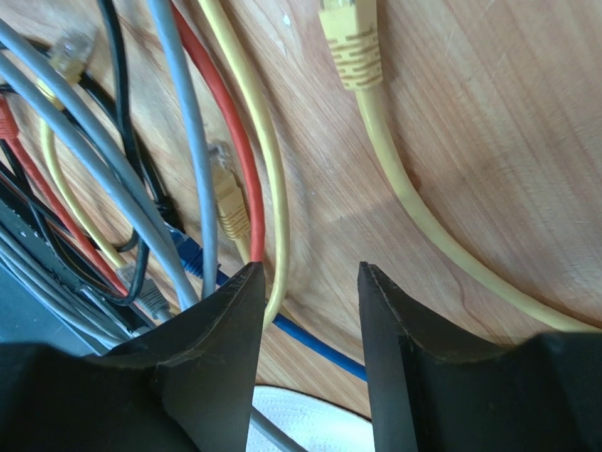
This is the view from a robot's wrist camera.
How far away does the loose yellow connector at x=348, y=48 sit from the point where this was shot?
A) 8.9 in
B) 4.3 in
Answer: B)
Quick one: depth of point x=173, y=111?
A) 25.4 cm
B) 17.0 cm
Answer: B)
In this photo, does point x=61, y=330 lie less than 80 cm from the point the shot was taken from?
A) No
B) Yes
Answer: B)
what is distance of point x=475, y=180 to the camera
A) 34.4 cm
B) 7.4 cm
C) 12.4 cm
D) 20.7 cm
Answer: C)
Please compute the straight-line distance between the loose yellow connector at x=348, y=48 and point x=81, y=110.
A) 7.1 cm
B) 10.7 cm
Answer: B)
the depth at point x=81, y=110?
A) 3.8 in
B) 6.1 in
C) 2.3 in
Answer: B)
